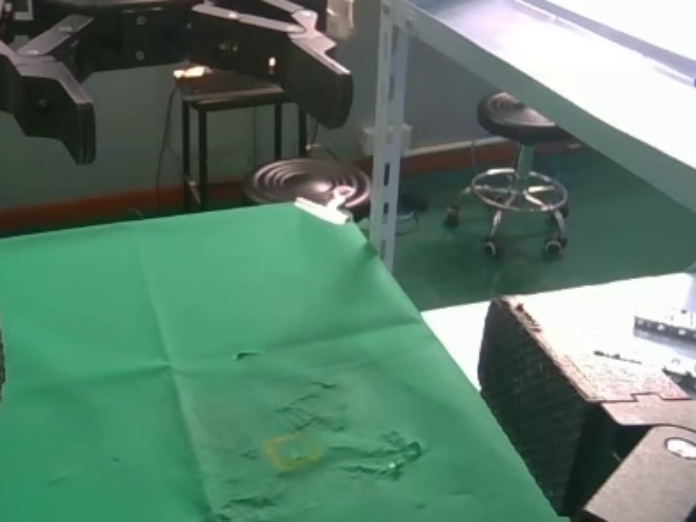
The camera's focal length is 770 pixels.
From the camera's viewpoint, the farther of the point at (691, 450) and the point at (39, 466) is the point at (39, 466).
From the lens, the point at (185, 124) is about 2.296 m away.
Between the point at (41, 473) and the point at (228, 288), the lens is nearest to the point at (41, 473).
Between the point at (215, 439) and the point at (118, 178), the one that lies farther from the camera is the point at (118, 178).
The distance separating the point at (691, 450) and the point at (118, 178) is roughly 2.419 m.
